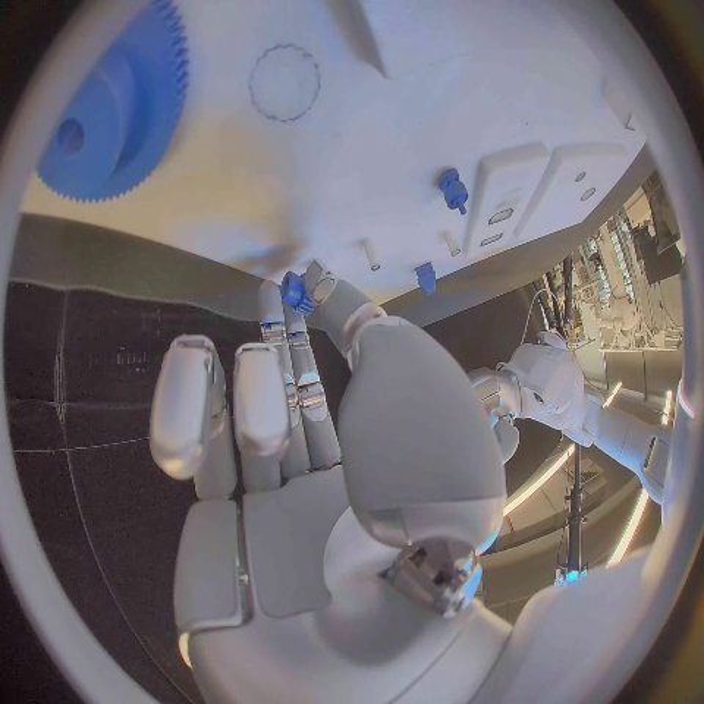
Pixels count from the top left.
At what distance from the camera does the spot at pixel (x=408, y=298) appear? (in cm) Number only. 31.2
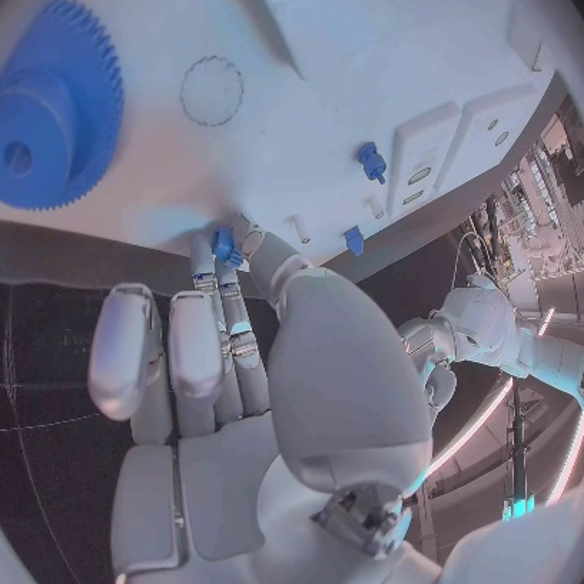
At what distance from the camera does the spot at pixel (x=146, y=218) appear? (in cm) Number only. 8.5
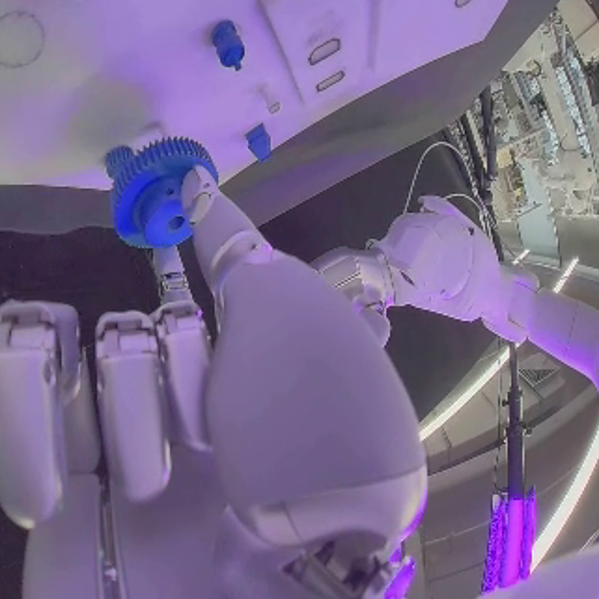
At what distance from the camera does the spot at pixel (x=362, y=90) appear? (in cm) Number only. 22.3
